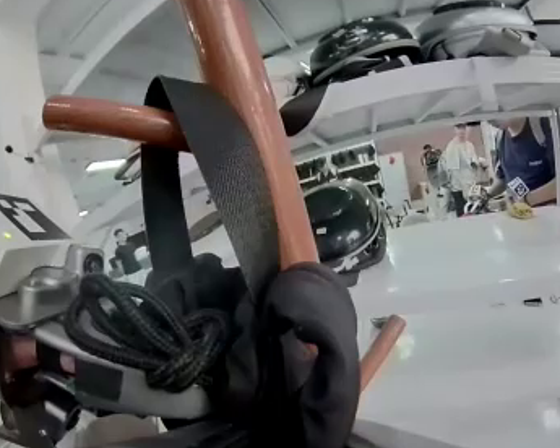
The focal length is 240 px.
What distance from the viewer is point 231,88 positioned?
12.7 centimetres

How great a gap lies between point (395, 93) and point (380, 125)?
61.5 centimetres

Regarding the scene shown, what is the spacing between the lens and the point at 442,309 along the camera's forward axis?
0.46 m

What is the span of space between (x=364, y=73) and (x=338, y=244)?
0.40 m

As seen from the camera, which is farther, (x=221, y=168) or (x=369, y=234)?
(x=369, y=234)

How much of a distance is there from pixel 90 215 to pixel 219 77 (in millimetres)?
909

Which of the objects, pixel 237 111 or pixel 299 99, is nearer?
pixel 237 111

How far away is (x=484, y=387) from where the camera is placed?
20.46 inches

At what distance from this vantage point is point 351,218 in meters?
0.68

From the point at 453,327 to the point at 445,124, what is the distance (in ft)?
2.71

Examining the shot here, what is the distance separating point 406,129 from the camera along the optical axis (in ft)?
3.12

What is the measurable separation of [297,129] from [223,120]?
350mm

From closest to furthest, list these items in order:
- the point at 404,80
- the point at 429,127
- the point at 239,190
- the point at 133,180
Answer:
the point at 239,190 → the point at 404,80 → the point at 133,180 → the point at 429,127

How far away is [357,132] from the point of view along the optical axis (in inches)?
39.04

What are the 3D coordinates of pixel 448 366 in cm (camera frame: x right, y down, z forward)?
(59.3, 45.4, 65.4)

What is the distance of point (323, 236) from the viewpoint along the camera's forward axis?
0.65m

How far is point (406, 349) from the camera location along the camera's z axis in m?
0.80

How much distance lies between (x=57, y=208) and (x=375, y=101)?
1.26 metres

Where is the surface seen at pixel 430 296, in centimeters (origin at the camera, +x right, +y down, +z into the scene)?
(33.1, 14.2, 47.2)

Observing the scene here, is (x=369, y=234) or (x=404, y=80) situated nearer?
(x=404, y=80)

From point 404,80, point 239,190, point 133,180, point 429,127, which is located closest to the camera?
point 239,190

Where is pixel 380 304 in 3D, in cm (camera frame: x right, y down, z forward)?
(22.7, 17.2, 50.8)

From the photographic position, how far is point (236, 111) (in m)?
0.12
